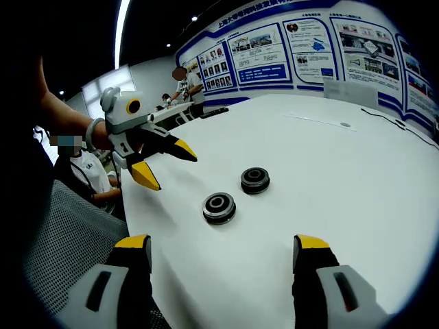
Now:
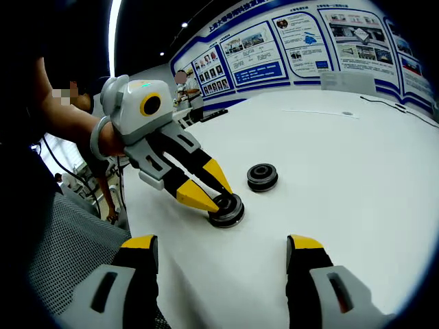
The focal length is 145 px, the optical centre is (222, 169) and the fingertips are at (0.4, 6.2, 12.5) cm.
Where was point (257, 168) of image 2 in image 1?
[251, 172]
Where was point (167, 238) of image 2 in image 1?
[160, 233]
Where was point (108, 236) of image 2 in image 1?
[105, 226]
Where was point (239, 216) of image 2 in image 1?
[230, 214]
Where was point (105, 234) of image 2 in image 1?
[103, 223]
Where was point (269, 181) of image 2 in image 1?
[261, 184]
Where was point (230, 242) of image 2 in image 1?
[221, 239]
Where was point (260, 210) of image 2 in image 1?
[252, 211]
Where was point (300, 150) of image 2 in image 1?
[294, 157]
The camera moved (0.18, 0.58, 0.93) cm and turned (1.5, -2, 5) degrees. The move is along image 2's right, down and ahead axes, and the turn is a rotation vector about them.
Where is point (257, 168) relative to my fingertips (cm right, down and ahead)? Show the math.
Same point in image 1: (251, 172)
Lens distortion: small
With the camera's turn undone = (251, 172) rotated by (-1.5, 2, -5) degrees = (257, 173)
Parallax in y = 173 - 168 = 5 px, too small to triangulate
Estimated depth ~ 19.7 cm
Right of the camera = (x - centre x) * depth / focal length = (257 - 222) * 19.7 / 145 = 4.8 cm
Down from the camera = (y - centre y) * depth / focal length = (168 - 169) * 19.7 / 145 = -0.1 cm
Offset = (right, down, depth) - fingertips = (4.8, -0.1, 19.7) - (0.4, 6.2, 12.5) = (4.4, -6.3, 7.2) cm
If I closed now, would that point be between the fingertips? no
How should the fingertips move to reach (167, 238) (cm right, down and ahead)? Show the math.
Same point in image 1: (160, 233)
Lens distortion: too large to triangulate
Estimated depth ~ 16.6 cm
Right of the camera ~ -7.2 cm
Down from the camera ~ 9.0 cm
Offset = (right, down, depth) - fingertips = (-7.2, 9.0, 16.6) - (0.4, 6.2, 12.5) = (-7.6, 2.8, 4.1) cm
If I closed now, would that point be between the fingertips? no
